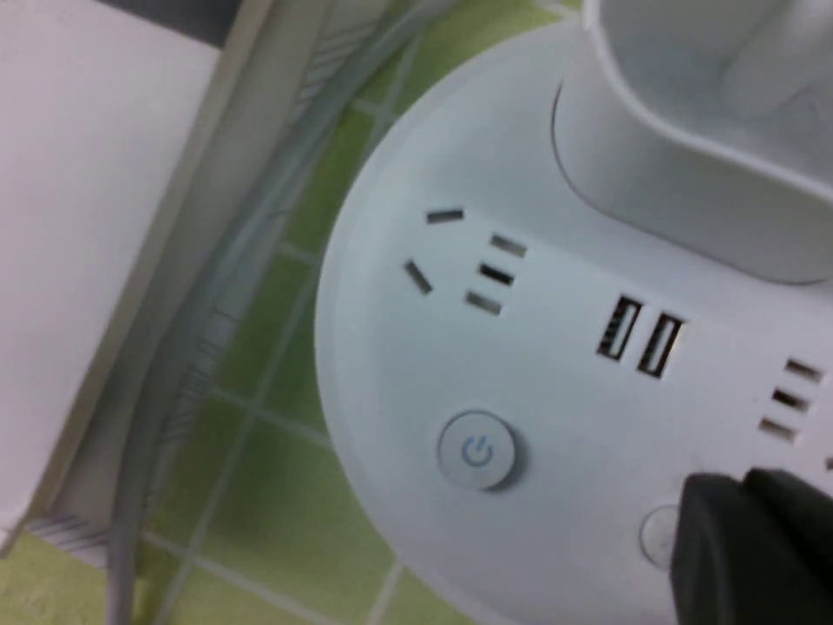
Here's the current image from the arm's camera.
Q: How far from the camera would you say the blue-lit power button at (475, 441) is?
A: approximately 6 inches
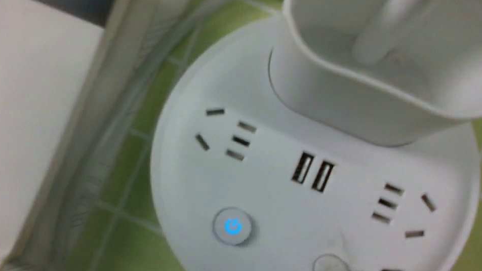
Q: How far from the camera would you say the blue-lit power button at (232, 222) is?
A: approximately 7 inches
